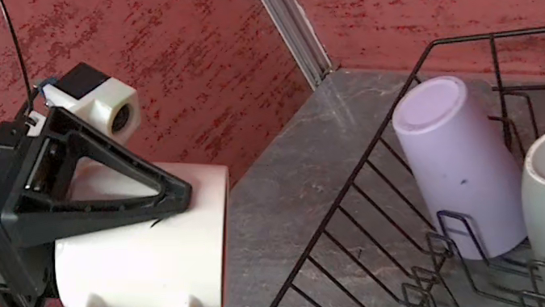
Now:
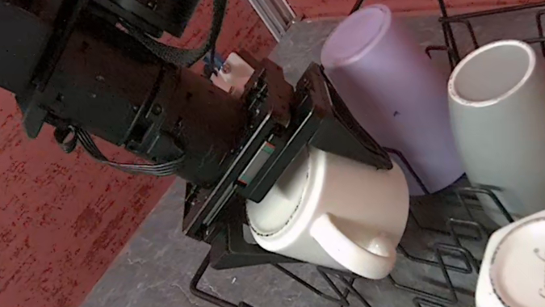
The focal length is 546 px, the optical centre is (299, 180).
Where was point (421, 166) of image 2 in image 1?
[482, 233]
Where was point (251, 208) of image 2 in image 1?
moved
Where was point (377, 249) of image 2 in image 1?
moved
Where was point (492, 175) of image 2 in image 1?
out of view
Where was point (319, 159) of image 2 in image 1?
moved
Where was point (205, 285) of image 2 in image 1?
out of view
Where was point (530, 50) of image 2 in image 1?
out of view
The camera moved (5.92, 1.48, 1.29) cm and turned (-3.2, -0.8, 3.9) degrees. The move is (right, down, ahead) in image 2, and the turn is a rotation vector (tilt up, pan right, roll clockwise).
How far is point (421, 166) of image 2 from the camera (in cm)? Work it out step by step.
Match in image 1: (482, 233)
Lens distortion: small
With the camera's turn undone = (482, 233) rotated by (3.2, 0.8, -3.9) degrees = (492, 190)
Parallax in x = 492 − 421 = 71 px
Pixels from centre = 492 − 299 = 193 px
Depth = (focal length × move right − pixels from centre × move ahead) / parallax = (546 × 5.92 − 193 × 1.29) / 71 = (3232.32 − 248.97) / 71 = 2983.35 / 71 = 42.0 cm
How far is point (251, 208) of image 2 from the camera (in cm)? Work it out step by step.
Match in image 1: it moved, so can't triangulate
Depth ≈ 34.2 cm
